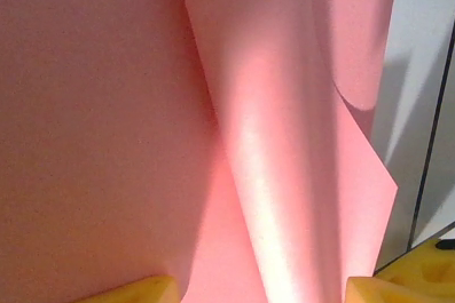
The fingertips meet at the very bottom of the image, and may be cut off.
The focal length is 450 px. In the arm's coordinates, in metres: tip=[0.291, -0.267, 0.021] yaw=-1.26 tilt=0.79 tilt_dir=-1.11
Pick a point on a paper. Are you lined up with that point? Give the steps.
Paper: pixel (141, 142)
Spot straight below the gripper: (218, 270)
Error right in the picture ~ -0.017 m
Error up in the picture ~ 0.036 m
Picture right, in the arm's axes = (cos(yaw), sin(yaw)) = (cos(-1.26), sin(-1.26)) = (0.306, -0.952)
Picture up, in the arm's axes = (-sin(yaw), cos(yaw)) = (0.952, 0.306)
Move = error right * picture right + error up * picture up = -0.017 * (0.306, -0.952) + 0.036 * (0.952, 0.306) = (0.029, 0.027) m
Goal = tip + move = (0.291, -0.267) + (0.029, 0.027) = (0.320, -0.240) m
Distance to move = sqrt(0.029**2 + 0.027**2) = 0.040 m
Lined up (within 0.02 m)? 0.040 >= 0.02, so no
